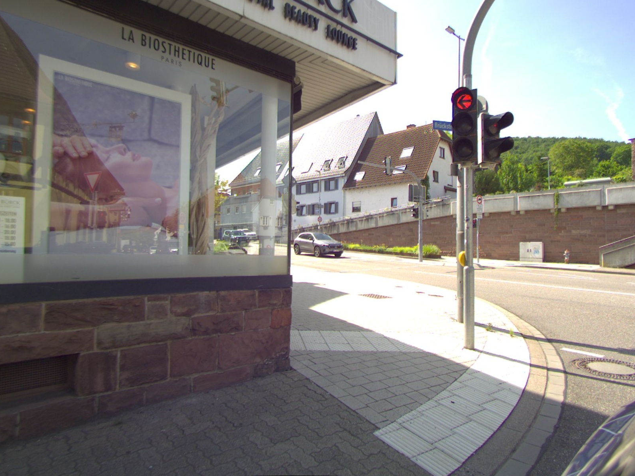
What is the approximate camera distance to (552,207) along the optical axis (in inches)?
1083

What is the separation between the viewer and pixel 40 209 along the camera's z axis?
3.13m

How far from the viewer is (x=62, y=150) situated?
3.21m

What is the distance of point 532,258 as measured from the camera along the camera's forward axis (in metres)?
28.1

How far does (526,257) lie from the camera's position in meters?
28.6

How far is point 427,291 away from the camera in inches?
404

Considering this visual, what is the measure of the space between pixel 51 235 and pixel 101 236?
39 centimetres

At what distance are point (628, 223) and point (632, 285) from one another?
14.5m

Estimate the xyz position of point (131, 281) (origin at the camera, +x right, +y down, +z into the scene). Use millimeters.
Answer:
(-1487, 337, 3083)

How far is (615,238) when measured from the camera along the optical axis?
2530cm

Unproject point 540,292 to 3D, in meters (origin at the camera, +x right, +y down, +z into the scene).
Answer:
(6.16, 1.46, 11.30)

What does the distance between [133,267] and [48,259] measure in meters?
0.59

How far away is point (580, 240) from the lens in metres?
26.3

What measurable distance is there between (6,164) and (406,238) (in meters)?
34.6

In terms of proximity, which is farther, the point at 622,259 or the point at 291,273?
the point at 622,259

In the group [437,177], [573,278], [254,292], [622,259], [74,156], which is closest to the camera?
[74,156]

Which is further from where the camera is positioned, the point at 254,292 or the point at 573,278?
the point at 573,278

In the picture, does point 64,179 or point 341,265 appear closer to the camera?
point 64,179

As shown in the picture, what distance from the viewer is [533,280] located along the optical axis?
14.6m

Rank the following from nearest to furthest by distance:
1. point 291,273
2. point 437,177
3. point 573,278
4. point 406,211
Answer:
point 291,273, point 573,278, point 406,211, point 437,177

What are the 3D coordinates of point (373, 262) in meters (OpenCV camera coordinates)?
(3.10, 1.31, 22.24)

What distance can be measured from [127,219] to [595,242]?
2949 centimetres

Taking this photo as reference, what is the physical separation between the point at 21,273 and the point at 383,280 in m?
10.9
